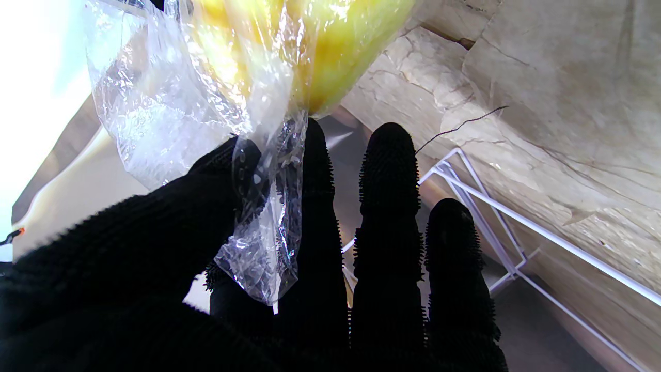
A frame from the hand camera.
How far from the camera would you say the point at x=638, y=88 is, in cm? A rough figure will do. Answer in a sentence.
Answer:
The point at x=638, y=88 lies at roughly 10 cm from the camera.
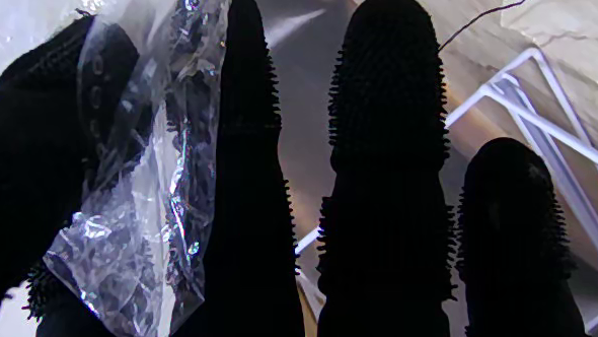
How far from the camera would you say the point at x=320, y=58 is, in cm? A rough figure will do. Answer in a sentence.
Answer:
The point at x=320, y=58 lies at roughly 58 cm from the camera.
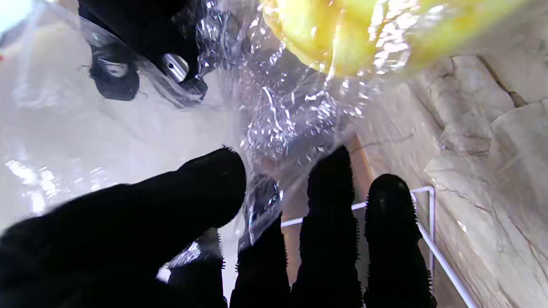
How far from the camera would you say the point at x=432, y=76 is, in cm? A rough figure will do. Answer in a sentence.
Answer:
The point at x=432, y=76 lies at roughly 20 cm from the camera.
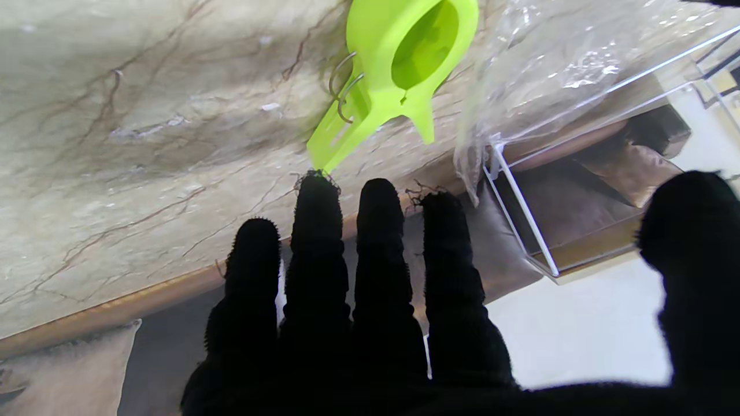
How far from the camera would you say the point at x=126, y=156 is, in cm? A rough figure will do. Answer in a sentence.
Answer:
The point at x=126, y=156 lies at roughly 17 cm from the camera.
